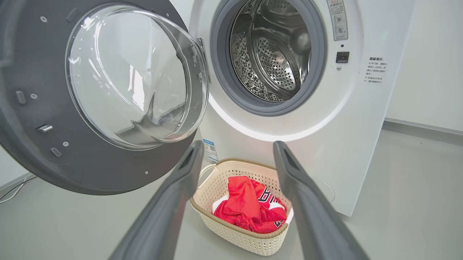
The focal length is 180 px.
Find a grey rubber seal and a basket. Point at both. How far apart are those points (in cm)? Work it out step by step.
Grey rubber seal: pixel (262, 107), depth ≈ 48.6 cm
Basket: pixel (262, 244), depth ≈ 39.5 cm
Offset across the image ≈ 32.6 cm
Depth offset = 48.6 - 39.5 = 9.1 cm
Total distance = √(offset across the image² + depth offset²) = √(32.6² + 9.1²) = 33.8 cm
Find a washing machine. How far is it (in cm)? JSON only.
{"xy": [330, 42], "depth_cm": 32.7}
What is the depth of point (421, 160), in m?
0.637
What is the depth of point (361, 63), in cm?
30.2
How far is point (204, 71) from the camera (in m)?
0.475
